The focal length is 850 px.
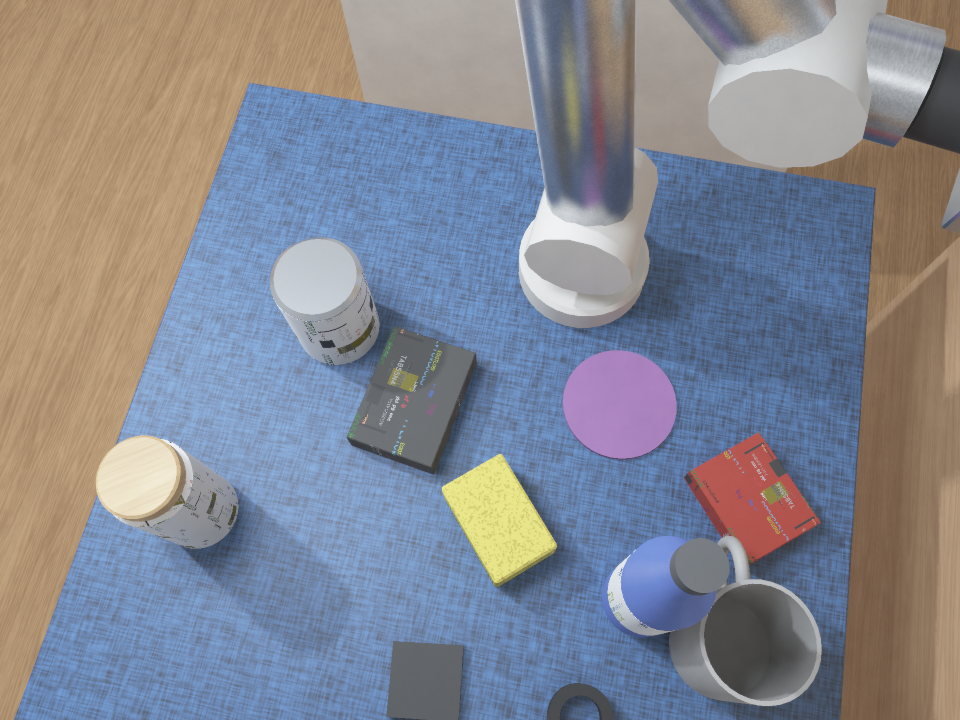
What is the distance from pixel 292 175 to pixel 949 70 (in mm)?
575

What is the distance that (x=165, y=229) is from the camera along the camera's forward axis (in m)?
1.643

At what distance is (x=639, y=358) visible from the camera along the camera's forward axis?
757 mm

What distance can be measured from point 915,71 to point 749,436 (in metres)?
0.350

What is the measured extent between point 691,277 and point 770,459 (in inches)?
7.32

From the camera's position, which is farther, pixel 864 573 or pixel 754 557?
pixel 864 573

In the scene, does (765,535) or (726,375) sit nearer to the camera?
(765,535)

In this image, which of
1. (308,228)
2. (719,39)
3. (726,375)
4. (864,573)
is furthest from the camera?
(864,573)

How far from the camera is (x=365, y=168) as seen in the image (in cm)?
83.6

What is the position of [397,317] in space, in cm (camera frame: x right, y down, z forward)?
(-7.6, -3.9, 78.1)

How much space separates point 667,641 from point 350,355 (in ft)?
1.165

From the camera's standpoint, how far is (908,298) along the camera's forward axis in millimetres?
982

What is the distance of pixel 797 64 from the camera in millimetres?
455

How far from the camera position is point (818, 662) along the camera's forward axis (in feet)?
1.861

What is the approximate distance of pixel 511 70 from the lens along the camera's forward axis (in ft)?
3.912

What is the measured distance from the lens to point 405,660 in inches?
26.41

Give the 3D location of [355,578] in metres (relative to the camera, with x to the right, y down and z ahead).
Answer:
(-0.103, 0.180, 0.702)
